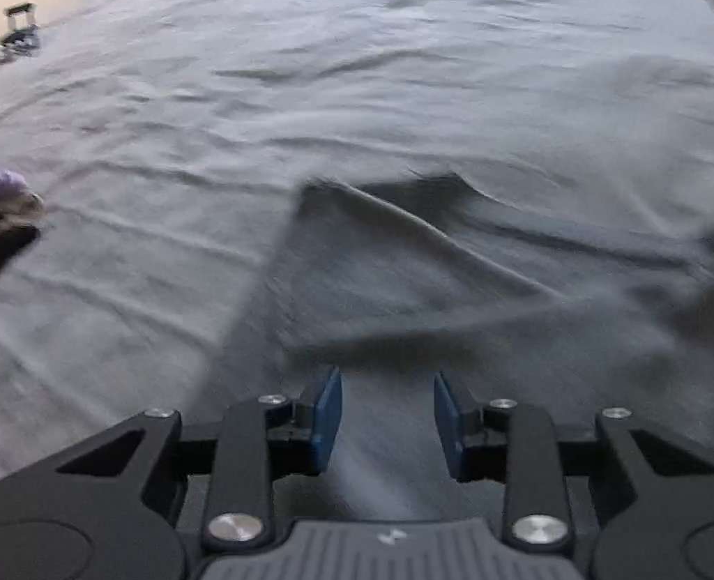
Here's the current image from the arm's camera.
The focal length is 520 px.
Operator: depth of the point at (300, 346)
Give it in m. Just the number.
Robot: 0.214
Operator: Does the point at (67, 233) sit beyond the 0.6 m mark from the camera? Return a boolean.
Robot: False
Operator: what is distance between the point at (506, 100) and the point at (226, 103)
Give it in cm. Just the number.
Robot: 24.5
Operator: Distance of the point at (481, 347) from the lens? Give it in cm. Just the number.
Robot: 20.3
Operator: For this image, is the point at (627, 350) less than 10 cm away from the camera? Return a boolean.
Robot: False
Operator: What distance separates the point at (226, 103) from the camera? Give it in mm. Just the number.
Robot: 439
